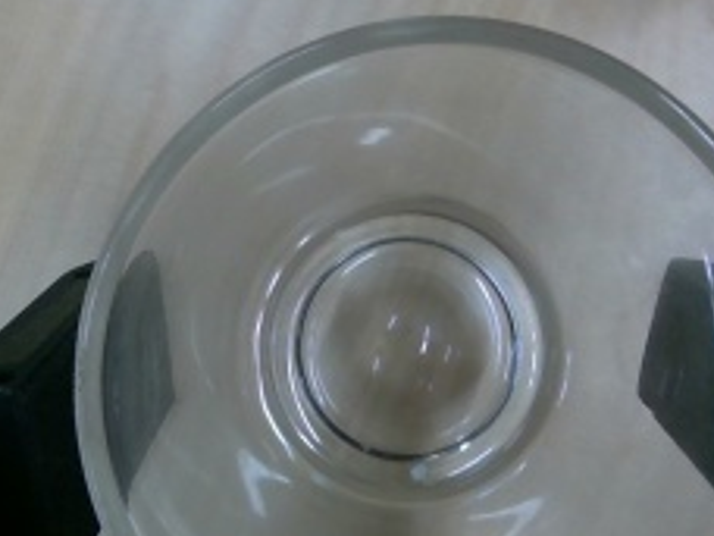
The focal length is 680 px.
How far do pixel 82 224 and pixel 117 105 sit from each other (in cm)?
3.2

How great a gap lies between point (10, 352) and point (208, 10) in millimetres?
129

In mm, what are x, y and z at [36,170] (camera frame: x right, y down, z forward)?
(-84, -25, 175)

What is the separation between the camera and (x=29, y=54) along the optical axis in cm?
17.8

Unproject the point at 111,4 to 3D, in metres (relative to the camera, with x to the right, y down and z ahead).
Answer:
(-0.065, -0.069, 0.178)

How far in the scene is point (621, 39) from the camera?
17.0cm

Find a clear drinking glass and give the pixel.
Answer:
[421, 349]

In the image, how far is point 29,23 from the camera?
0.178m

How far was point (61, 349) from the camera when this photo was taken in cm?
7.5

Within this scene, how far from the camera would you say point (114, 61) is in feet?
0.579

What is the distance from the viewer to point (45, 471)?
0.229 feet

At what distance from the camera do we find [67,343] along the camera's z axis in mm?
76

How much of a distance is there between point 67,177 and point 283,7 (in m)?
0.071

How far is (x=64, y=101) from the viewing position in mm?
176
